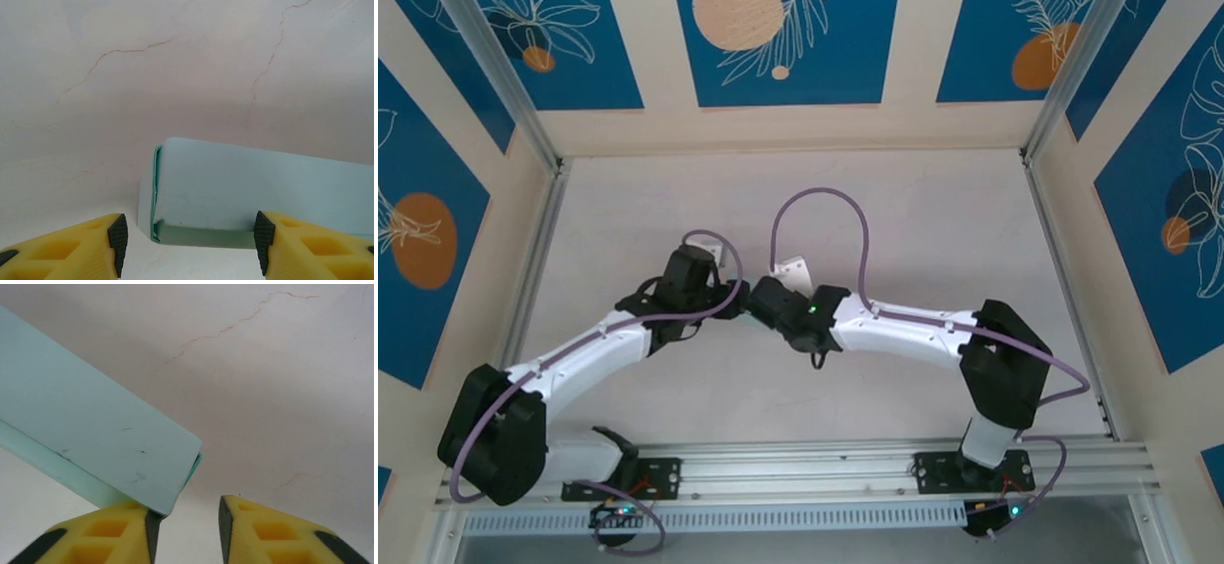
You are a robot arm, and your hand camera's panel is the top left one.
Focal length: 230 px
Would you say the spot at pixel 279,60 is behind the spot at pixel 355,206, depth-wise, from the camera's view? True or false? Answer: true
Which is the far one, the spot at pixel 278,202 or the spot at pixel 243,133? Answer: the spot at pixel 243,133
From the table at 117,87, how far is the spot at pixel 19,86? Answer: 3.1 inches
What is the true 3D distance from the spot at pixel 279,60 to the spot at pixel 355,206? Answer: 8.2 inches
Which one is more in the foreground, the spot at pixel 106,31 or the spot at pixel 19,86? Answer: the spot at pixel 19,86
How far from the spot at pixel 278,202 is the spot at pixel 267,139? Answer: 5.7 inches
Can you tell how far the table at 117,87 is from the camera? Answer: 8.3 inches
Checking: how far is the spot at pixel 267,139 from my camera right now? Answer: 9.3 inches
